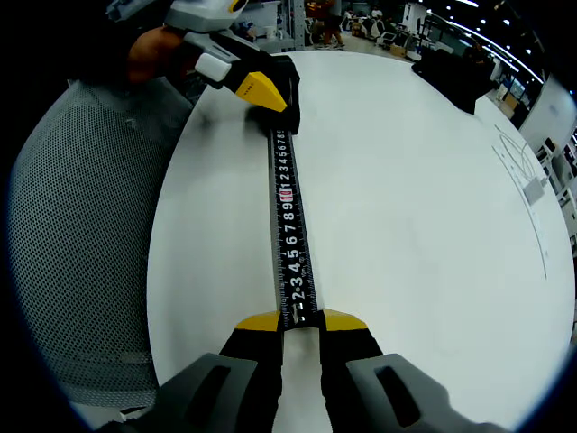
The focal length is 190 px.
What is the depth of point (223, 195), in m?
0.171
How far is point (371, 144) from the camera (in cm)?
19.5
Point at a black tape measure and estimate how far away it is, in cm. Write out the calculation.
Position in the image: (291, 254)
Opposite edges: (272, 231), (304, 226)
Span in pixels = sqrt((304 - 272)^2 + (231 - 226)^2) = 32 px
Real span: about 2.4 cm
Distance = focal length * real span / span in pixels = 190 * 2.4 / 32 = 14.2 cm
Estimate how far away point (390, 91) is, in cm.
26.5
